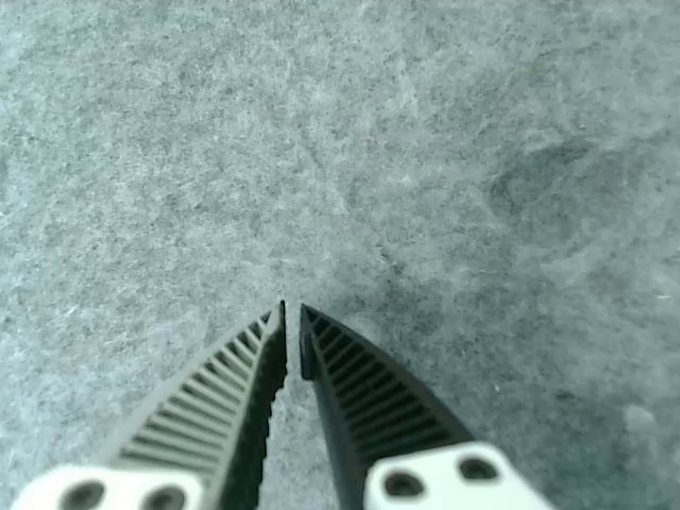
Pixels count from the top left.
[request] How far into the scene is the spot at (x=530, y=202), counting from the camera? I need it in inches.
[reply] 5.7 inches
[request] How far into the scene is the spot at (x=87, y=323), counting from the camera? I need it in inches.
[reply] 5.9 inches
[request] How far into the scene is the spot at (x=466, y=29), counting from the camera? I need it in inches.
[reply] 6.2 inches
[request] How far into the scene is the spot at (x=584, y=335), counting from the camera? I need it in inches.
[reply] 5.3 inches
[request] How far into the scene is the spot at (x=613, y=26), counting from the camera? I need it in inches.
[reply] 6.0 inches
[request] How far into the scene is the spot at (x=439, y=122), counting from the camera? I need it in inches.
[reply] 6.0 inches
